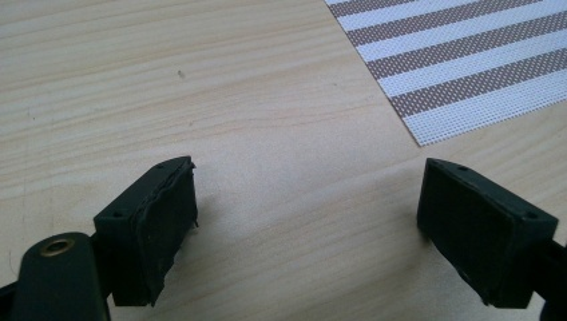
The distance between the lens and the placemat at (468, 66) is 0.136 meters.
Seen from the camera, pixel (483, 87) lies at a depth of 0.129 meters.
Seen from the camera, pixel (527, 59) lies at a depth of 0.138 meters.
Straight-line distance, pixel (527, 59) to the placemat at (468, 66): 0.031 meters.
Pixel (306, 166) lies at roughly 0.111 meters from the camera.
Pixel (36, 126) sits 0.118 meters from the camera.
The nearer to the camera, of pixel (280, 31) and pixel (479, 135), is pixel (479, 135).
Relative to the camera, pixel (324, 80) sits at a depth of 0.131 meters.
